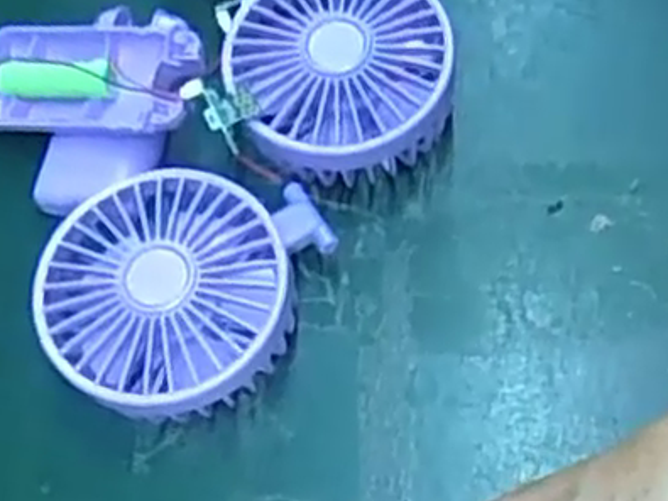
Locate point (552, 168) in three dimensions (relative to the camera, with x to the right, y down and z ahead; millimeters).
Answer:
(89, -33, 430)

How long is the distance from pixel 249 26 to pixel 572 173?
13.9cm

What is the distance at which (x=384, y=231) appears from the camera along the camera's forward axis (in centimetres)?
42.5

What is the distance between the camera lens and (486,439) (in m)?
0.39

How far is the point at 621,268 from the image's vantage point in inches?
15.94

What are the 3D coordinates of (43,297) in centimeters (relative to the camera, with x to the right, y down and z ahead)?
(-9.9, 1.6, 38.8)

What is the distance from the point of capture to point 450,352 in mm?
403

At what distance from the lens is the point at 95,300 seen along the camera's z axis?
1.264 ft

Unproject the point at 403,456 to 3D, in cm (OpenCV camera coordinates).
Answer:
(2.6, 7.5, 39.0)

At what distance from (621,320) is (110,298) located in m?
0.18

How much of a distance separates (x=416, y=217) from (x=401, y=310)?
0.129 feet

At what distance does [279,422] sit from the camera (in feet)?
1.31

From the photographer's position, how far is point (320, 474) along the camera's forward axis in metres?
0.39

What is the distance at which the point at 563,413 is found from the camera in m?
0.39

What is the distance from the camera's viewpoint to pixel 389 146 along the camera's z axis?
0.40 m
